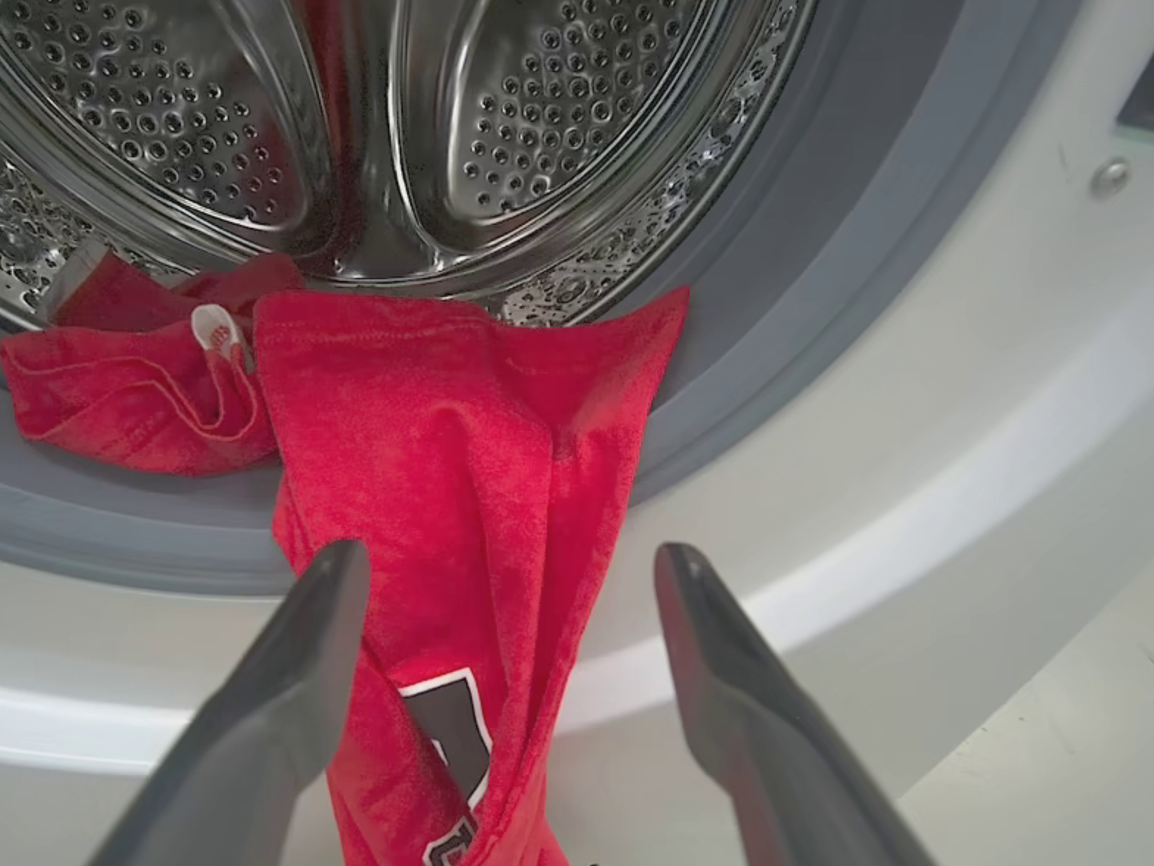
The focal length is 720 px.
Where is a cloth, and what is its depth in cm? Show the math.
Position in the image: (130, 378)
Edges: (2, 365), (250, 365)
Apparent span = 250 - 2 = 248 px
Actual span: about 6.7 cm
Depth = focal length * actual span / apparent span = 720 * 6.7 / 248 = 19.5 cm
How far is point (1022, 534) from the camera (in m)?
0.199
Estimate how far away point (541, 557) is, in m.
0.172
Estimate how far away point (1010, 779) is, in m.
0.515
